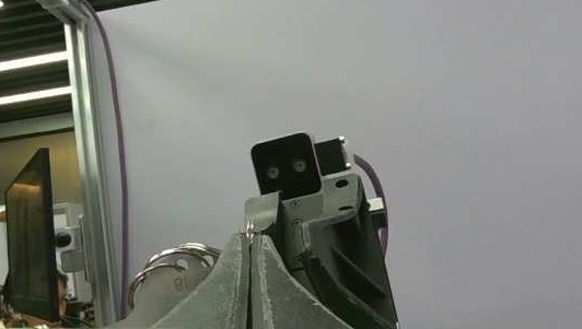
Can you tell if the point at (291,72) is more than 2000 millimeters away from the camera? no
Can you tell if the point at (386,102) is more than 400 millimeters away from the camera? yes
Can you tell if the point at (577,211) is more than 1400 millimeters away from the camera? no
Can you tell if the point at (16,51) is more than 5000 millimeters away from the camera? no
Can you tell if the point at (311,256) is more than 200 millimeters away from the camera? no
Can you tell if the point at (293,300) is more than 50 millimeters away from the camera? yes
